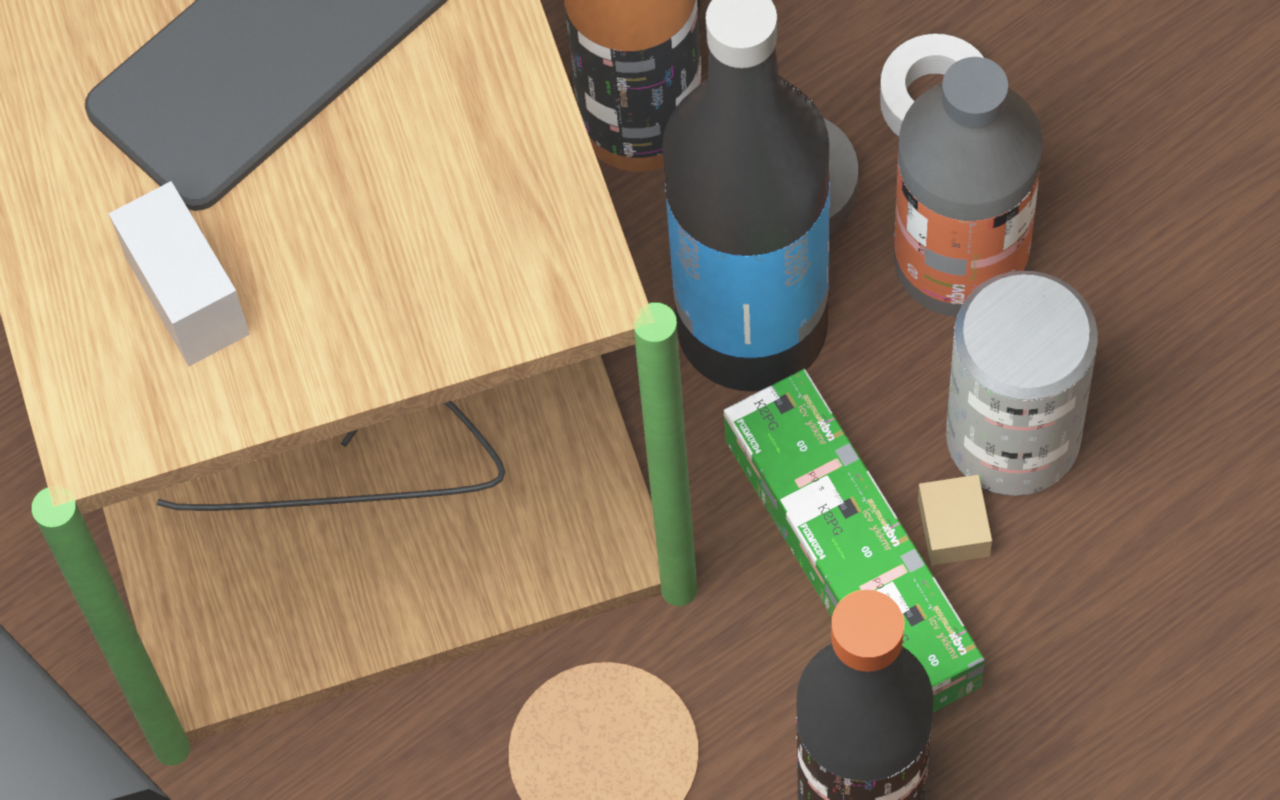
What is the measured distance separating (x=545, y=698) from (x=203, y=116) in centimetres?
36.3

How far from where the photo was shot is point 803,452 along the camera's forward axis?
1.753 metres

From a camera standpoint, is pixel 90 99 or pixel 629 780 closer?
pixel 90 99

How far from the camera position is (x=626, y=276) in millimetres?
1505

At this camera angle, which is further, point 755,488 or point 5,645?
point 755,488

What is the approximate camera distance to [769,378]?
1799 mm

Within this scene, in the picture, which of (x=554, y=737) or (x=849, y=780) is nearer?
(x=849, y=780)

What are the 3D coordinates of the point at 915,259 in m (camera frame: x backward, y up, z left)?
(-1.788, 0.069, -0.135)

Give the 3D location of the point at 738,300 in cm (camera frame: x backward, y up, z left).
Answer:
(-171.7, 4.7, -4.6)

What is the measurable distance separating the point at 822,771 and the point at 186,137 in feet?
1.294

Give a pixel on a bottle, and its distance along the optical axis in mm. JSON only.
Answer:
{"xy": [965, 185], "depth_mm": 1705}

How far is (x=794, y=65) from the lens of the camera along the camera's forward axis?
1.886m

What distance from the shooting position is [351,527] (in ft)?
5.819

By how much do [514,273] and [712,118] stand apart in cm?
15.1

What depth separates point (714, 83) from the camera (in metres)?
1.587

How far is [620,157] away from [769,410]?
0.567 ft

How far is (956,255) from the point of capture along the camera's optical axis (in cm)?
176.1

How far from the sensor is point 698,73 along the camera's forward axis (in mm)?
1821
